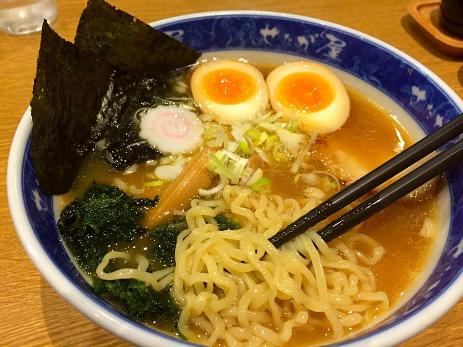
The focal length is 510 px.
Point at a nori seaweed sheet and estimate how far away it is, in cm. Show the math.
Pixel: (65, 109)
Endpoints: (53, 194), (71, 44)
Size in the image = √((71 − 53)² + (194 − 44)²) = 151 px
Actual size ≈ 7.7 cm
Depth = focal length × actual size ÷ size in the image = 510 × 7.7 ÷ 151 = 26.0 cm
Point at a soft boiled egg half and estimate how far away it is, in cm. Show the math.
Pixel: (309, 95)
Endpoints: (270, 72), (347, 118)
Size in the image = √((347 − 270)² + (118 − 72)²) = 90 px
Actual size ≈ 5.6 cm
Depth = focal length × actual size ÷ size in the image = 510 × 5.6 ÷ 90 = 31.7 cm
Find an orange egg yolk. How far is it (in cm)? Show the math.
Pixel: (305, 92)
Endpoints: (276, 90), (334, 94)
Size in the image = √((334 − 276)² + (94 − 90)²) = 58 px
Actual size ≈ 3.6 cm
Depth = focal length × actual size ÷ size in the image = 510 × 3.6 ÷ 58 = 31.7 cm
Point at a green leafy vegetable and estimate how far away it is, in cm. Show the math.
Pixel: (101, 222)
Endpoints: (68, 246), (156, 196)
Size in the image = √((156 − 68)² + (246 − 196)²) = 101 px
Actual size ≈ 4.9 cm
Depth = focal length × actual size ÷ size in the image = 510 × 4.9 ÷ 101 = 24.7 cm
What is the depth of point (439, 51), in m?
0.382
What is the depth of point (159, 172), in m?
0.288
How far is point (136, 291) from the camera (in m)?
0.221
